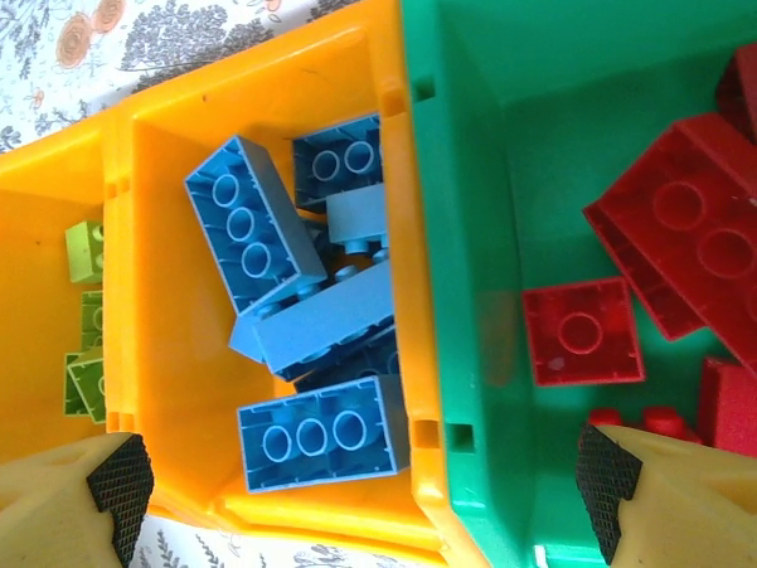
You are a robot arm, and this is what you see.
<question>If my eyes are on the blue brick seen at (355, 212) and I'm where the camera is, should I glance right or left to spot the lime green brick seen at (83, 237)?</question>
<answer>left</answer>
<question>Which wording, farther from or closer to, turns 'the lime green brick seen at (83, 237) is ___ the lens than the blue lego seen at (341, 432)' into an incorrect statement?</question>
<answer>closer to</answer>
<question>Which way, right or left, should the view swing so the shot moves off the lime green brick seen at (83, 237) and onto the blue lego seen at (341, 432)?</question>
<answer>right</answer>
